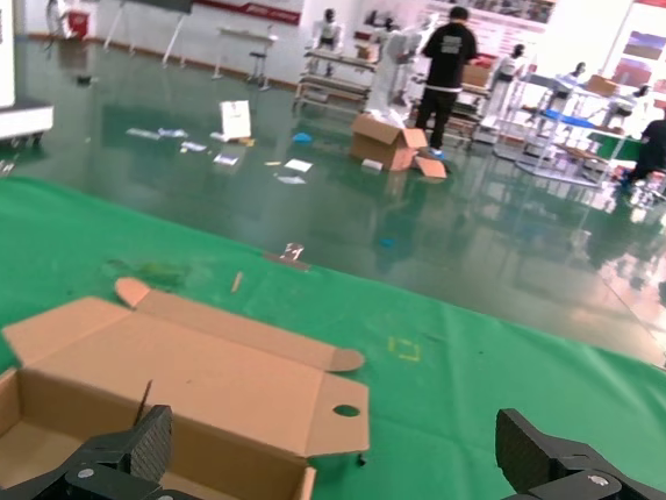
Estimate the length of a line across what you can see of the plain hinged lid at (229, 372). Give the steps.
Actual size ≈ 32.2 cm
Edge pixels: (45, 312), (368, 418)
Size in the image = √((368 - 45)² + (418 - 312)²) = 340 px
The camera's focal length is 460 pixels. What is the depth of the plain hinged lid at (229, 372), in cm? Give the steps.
Depth = focal length × actual size / size in the image = 460 × 32.2 / 340 = 43.6 cm
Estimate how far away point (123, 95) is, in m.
5.074
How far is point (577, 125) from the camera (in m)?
5.717
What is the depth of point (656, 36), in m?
6.132
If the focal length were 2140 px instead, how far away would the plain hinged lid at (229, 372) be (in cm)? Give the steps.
Depth = focal length × actual size / size in the image = 2140 × 32.2 / 340 = 202.7 cm
